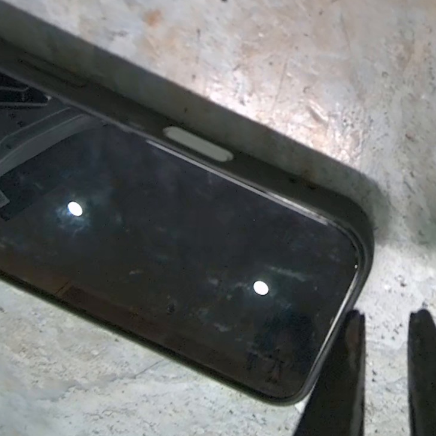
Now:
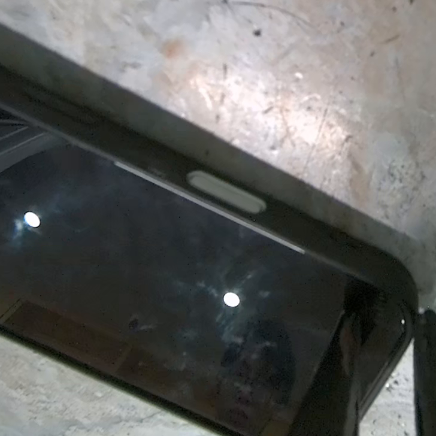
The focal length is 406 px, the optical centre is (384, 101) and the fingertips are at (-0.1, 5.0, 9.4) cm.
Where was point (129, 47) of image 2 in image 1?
[116, 18]
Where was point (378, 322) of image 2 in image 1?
[335, 259]
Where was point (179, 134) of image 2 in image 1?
[161, 94]
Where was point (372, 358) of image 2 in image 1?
[332, 294]
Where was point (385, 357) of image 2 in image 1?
[344, 293]
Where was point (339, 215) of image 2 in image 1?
[301, 161]
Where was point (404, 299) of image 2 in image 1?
[357, 237]
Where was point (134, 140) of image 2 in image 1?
[117, 100]
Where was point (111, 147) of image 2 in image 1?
[94, 105]
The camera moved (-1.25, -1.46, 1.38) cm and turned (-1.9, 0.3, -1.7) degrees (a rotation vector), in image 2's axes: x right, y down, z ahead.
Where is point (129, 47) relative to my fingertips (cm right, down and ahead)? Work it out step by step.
Match in image 1: (116, 18)
Lens distortion: small
Without the rotation = (116, 18) rotated by (1.9, -0.3, 1.7) degrees = (114, -5)
Parallax in y = -5 − 47 = -52 px
Pixels from centre = -5 − 101 = -106 px
Depth = (focal length × move down − pixels from centre × move ahead) ÷ parallax = (406 × (-1.46) − (-106) × 1.38) ÷ (-52) = (-592.76 − (-146.28)) ÷ (-52) = -446.48 ÷ (-52) = 8.6 cm
Right of the camera = (x − centre x) × depth ÷ focal length = (129 − 384) × 8.6 ÷ 406 = -5.4 cm
Down from the camera = (y − centre y) × depth ÷ focal length = (47 − 101) × 8.6 ÷ 406 = -1.1 cm
From the fingertips = (right, down, depth) − fingertips = (-5.4, -1.1, 8.6) − (-0.1, 5.0, 9.4) = (-5.3, -6.1, -0.8) cm
Would the fingertips close on that exact spot? no
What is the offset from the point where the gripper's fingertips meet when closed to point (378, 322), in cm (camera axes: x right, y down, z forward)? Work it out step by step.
Match in image 1: (335, 259)
Lens distortion: small
Without the rotation = (335, 259) rotated by (1.9, -0.3, 1.7) degrees = (329, 242)
Parallax in y = 242 − 322 = -80 px
Pixels from centre = 242 − 101 = 141 px
Depth = (focal length × move down − pixels from centre × move ahead) ÷ parallax = (406 × (-1.46) − 141 × 1.38) ÷ (-80) = (-592.76 − 194.58) ÷ (-80) = -787.34 ÷ (-80) = 9.8 cm
Right of the camera ≈ -0.1 cm
Down from the camera ≈ 5.0 cm
From the fingertips = (right, down, depth) − fingertips = (-0.1, 5.0, 9.8) − (-0.1, 5.0, 9.4) = (0.0, 0.0, 0.4) cm
Would the fingertips close on that exact spot? yes
